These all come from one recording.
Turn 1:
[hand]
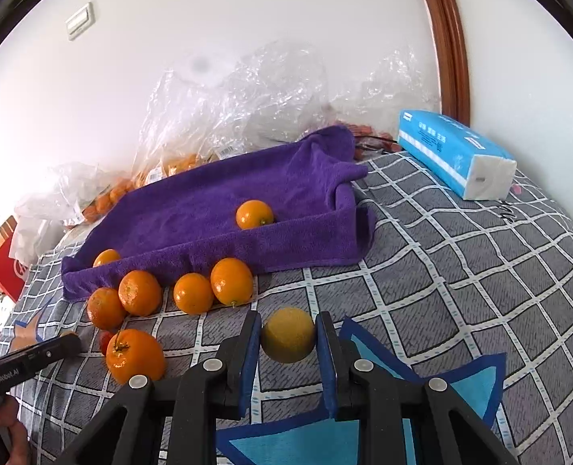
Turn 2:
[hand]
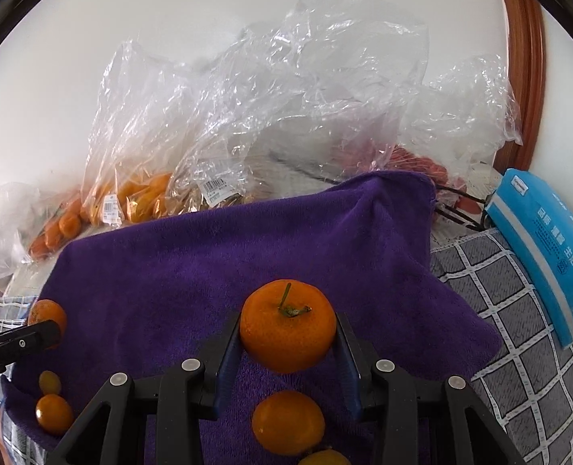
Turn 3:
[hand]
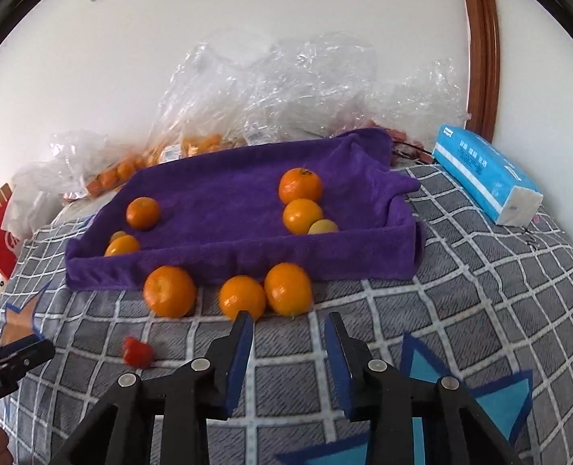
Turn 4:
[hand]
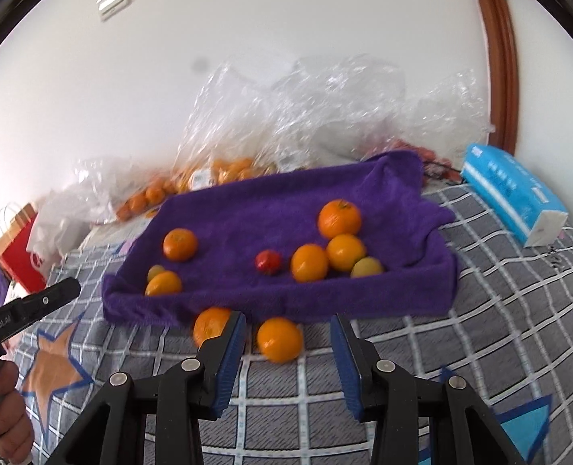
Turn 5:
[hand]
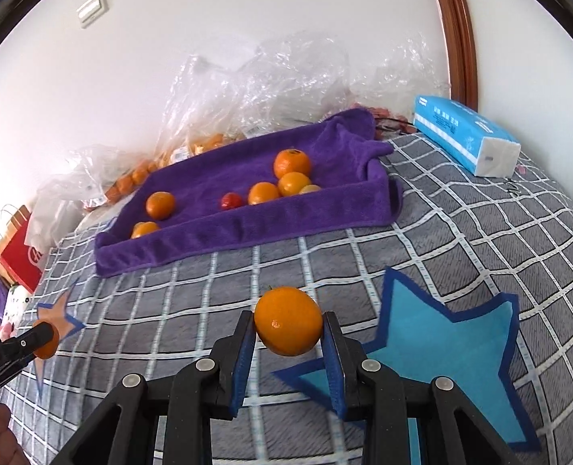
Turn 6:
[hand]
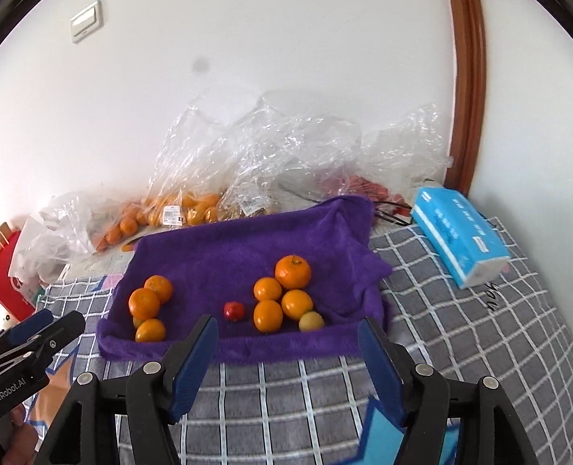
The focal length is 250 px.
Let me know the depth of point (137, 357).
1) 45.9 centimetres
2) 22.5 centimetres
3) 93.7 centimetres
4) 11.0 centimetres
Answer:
2
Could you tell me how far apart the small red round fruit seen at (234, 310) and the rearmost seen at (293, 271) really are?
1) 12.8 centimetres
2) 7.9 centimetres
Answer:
2
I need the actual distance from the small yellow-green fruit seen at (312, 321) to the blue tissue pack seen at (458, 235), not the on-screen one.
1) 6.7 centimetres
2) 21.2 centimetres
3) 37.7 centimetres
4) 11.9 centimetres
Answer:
2
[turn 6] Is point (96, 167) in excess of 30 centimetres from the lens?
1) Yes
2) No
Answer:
1
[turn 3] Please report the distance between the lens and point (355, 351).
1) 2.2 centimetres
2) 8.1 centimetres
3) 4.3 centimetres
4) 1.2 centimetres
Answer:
2
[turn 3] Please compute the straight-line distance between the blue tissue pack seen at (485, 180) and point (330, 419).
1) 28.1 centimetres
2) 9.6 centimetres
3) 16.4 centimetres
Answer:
1
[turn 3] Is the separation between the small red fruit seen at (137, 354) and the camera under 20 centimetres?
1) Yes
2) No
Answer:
1
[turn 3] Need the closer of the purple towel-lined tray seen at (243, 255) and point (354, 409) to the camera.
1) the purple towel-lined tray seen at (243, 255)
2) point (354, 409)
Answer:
2
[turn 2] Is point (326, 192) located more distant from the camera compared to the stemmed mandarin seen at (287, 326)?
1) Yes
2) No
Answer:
1
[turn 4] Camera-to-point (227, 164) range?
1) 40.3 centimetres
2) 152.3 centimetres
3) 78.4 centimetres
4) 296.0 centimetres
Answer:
1
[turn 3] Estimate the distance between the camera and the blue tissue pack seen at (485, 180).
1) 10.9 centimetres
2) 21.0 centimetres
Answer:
2
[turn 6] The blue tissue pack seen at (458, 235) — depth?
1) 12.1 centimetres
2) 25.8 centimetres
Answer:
2
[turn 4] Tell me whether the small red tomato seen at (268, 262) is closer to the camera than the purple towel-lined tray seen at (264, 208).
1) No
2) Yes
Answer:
2
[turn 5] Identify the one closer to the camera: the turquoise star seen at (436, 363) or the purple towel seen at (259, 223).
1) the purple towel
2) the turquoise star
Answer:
2
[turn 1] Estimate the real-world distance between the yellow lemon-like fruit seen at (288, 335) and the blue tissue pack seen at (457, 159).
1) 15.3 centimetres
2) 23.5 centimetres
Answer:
2
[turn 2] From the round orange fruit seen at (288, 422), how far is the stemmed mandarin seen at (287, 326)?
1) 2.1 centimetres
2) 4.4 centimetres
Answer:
2
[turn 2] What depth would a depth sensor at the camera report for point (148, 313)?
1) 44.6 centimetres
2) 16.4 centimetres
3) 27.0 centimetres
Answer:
2
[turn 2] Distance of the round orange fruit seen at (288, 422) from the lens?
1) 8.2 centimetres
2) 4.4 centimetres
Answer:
1
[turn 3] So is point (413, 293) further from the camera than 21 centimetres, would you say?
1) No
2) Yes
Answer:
1
